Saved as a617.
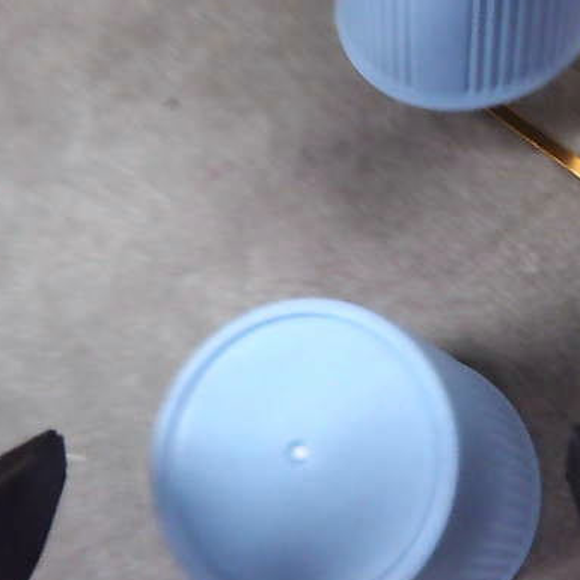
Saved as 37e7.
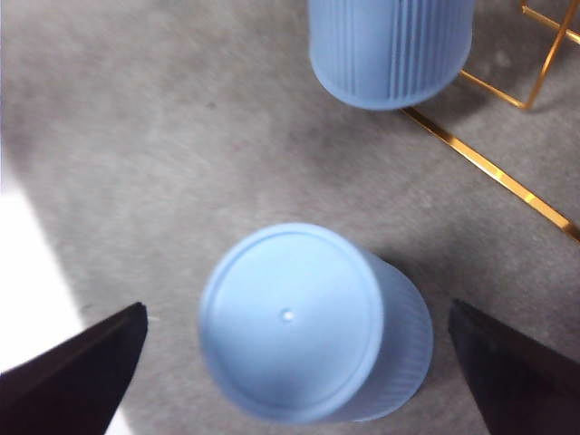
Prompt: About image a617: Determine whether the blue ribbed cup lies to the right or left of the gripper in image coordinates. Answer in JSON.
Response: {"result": "right"}

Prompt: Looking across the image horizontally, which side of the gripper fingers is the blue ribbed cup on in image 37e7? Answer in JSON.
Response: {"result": "right"}

